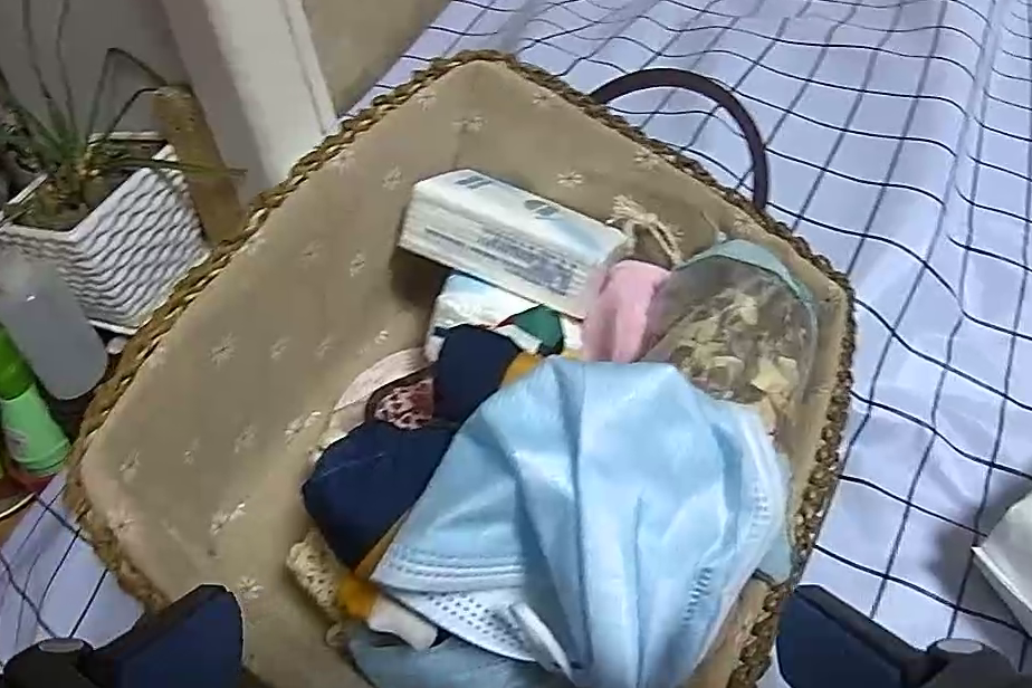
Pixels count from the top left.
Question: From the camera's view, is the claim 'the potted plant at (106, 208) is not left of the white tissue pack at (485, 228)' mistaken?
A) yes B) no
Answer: A

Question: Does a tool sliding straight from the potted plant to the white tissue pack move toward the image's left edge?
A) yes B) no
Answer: B

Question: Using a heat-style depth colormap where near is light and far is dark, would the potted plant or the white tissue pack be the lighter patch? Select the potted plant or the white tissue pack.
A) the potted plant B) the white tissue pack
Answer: B

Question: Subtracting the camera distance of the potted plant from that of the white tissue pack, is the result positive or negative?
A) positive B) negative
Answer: B

